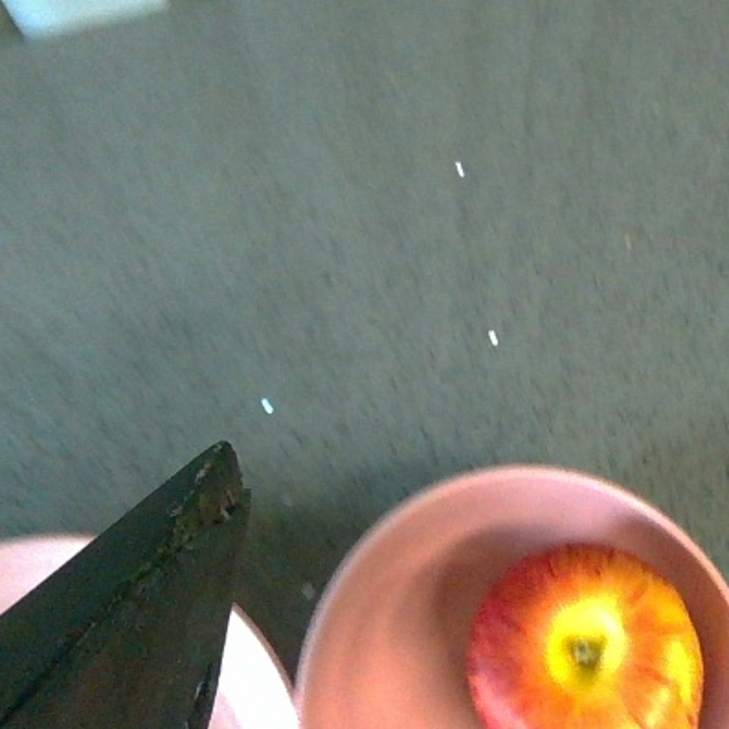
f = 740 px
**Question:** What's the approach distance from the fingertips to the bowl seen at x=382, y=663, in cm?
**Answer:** 6.7 cm.

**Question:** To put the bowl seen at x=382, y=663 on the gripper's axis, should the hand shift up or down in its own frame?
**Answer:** Down.

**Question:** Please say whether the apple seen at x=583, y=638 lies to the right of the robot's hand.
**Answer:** Yes.

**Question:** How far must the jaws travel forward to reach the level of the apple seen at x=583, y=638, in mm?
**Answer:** 50 mm.

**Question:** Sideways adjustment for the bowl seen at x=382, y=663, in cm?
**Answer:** Left: 3.6 cm.

